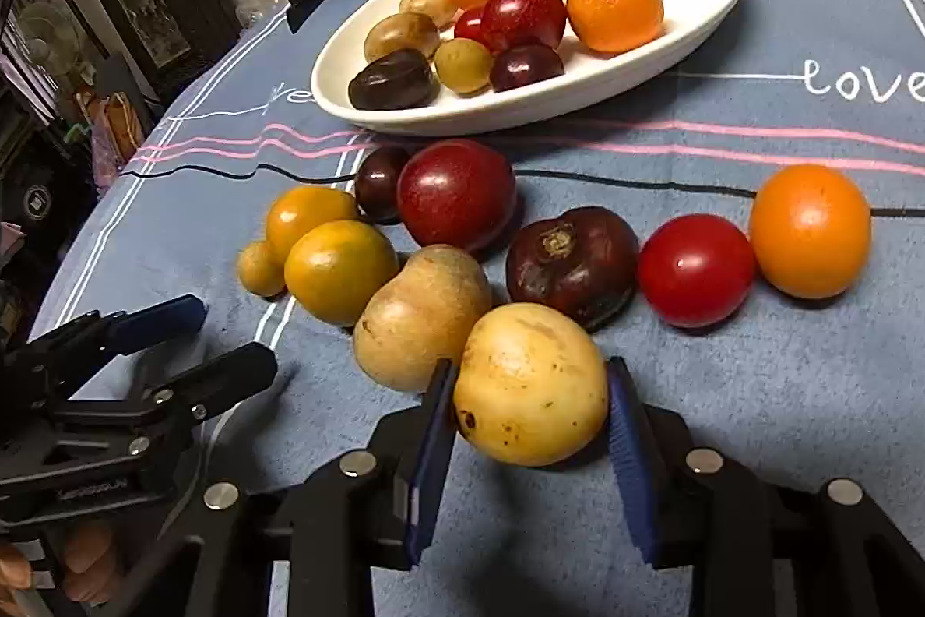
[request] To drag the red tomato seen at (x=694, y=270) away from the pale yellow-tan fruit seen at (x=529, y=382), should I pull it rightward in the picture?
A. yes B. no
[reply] A.
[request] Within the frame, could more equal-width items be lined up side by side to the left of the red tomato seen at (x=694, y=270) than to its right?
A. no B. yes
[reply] B.
